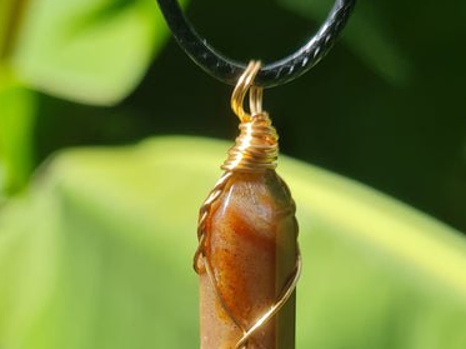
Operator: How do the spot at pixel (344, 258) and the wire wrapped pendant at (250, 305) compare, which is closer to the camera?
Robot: wire wrapped pendant at (250, 305)
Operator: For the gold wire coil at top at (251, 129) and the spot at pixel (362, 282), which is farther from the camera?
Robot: spot at pixel (362, 282)
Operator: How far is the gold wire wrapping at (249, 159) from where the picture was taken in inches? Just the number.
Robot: 5.7
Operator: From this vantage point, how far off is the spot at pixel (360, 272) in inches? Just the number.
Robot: 7.0
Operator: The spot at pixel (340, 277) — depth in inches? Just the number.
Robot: 7.1
